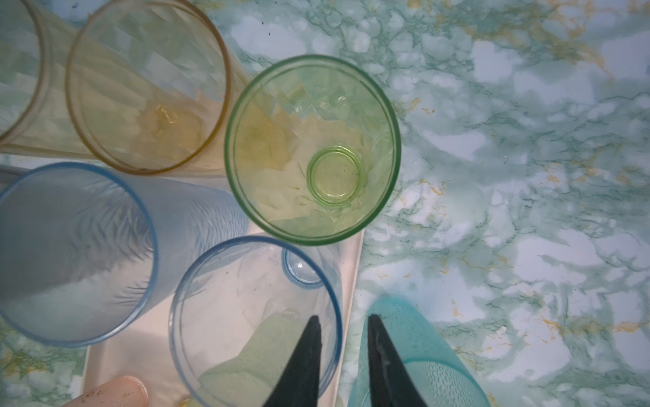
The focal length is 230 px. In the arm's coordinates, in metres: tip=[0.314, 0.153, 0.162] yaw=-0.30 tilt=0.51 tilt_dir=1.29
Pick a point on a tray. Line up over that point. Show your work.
Tray: pixel (136, 353)
Going straight down, the gripper lands at: (339, 257)
Gap right in the picture ≈ -0.226 m
Gap up in the picture ≈ -0.103 m
Picture right, in the arm's axes = (cos(yaw), sin(yaw)) = (cos(-0.30), sin(-0.30)) = (0.955, -0.296)
Picture up, in the arm's axes = (-sin(yaw), cos(yaw)) = (0.296, 0.955)
Move = gap right × picture right + gap up × picture up = -0.226 × (0.955, -0.296) + (-0.103) × (0.296, 0.955) = (-0.246, -0.031) m
New position = tip + move = (0.314, 0.153) + (-0.246, -0.031) = (0.068, 0.122) m
Length of the move = √((-0.246)² + (-0.031)²) = 0.248 m
Lined up before moving (within 0.02 m)? 0.248 ≥ 0.02, so no
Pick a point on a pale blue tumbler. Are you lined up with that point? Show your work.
Pale blue tumbler: pixel (445, 385)
Going straight down, the gripper lands at: (339, 257)
Gap right in the picture ≈ 0.061 m
Gap up in the picture ≈ -0.046 m
Picture right, in the arm's axes = (cos(yaw), sin(yaw)) = (cos(-0.30), sin(-0.30)) = (0.955, -0.296)
Picture up, in the arm's axes = (-sin(yaw), cos(yaw)) = (0.296, 0.955)
Move = gap right × picture right + gap up × picture up = 0.061 × (0.955, -0.296) + (-0.046) × (0.296, 0.955) = (0.045, -0.062) m
New position = tip + move = (0.314, 0.153) + (0.045, -0.062) = (0.359, 0.091) m
Length of the move = √(0.045² + (-0.062)²) = 0.077 m
Lined up (within 0.02 m)? 0.077 ≥ 0.02, so no
